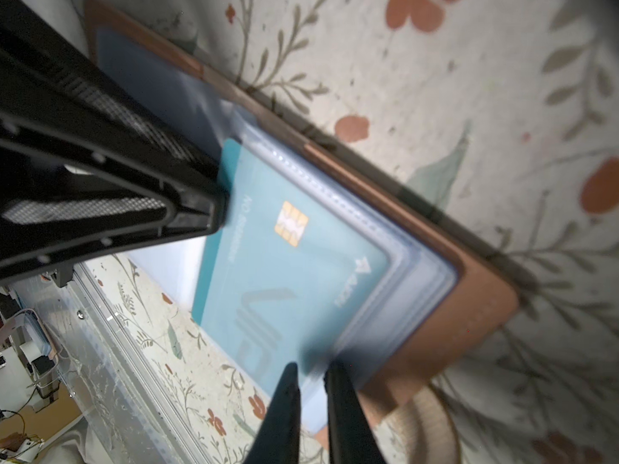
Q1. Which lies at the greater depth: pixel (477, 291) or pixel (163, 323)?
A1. pixel (163, 323)

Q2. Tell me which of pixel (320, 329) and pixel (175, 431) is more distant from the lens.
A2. pixel (175, 431)

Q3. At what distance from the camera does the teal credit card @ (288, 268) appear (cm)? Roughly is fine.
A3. 9

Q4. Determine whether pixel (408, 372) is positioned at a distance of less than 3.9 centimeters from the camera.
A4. no

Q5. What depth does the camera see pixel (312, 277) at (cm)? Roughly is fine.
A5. 8

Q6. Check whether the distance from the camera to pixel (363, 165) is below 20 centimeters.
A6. yes

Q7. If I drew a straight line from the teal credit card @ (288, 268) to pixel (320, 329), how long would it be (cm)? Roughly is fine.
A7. 2

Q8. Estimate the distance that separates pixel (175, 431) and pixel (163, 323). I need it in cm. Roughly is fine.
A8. 13

